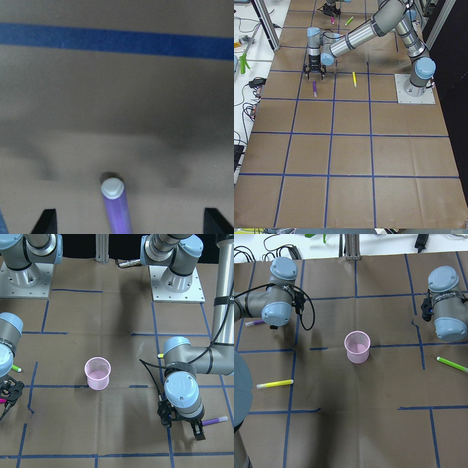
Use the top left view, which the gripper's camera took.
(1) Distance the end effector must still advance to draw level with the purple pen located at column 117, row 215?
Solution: 8 millimeters
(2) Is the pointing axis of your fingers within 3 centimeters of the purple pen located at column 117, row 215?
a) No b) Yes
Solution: b) Yes
